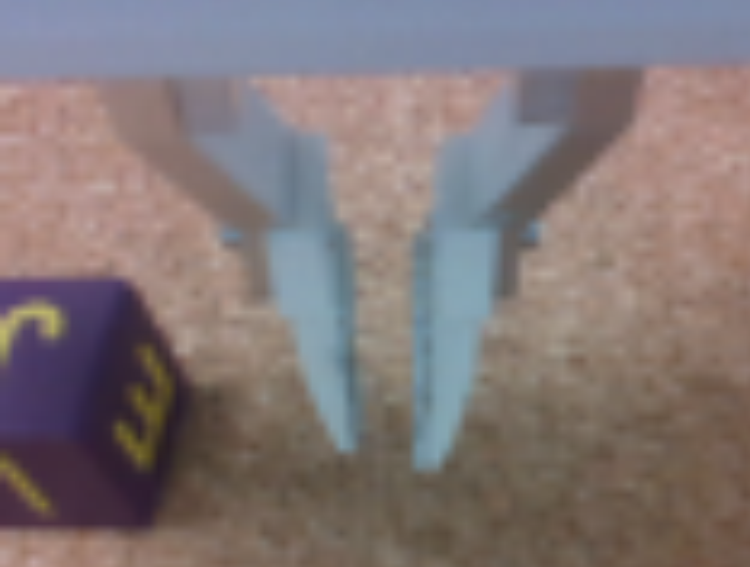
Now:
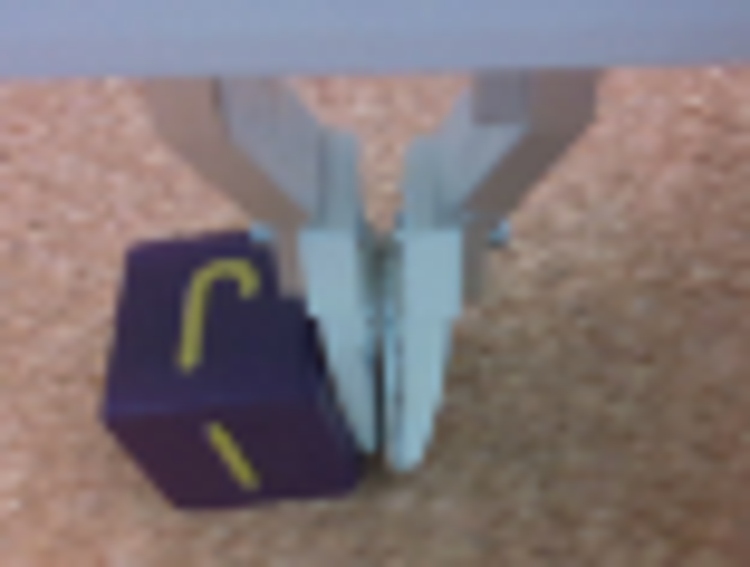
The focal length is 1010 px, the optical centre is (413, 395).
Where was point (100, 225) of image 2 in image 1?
out of view
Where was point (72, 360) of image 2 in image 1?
out of view
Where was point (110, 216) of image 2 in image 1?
out of view
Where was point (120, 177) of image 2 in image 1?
out of view
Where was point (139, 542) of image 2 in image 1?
out of view
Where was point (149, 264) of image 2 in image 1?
out of view
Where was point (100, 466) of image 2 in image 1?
out of view
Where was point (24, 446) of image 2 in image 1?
out of view
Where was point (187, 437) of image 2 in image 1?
out of view
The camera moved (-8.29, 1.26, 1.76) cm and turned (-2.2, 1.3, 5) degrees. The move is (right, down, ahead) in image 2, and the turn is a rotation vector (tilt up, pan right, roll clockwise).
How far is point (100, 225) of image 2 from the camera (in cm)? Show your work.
In image 1: out of view, so can't triangulate
Depth ≈ 22.3 cm
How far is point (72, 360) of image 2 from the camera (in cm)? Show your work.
In image 1: out of view, so can't triangulate
Depth ≈ 20.5 cm
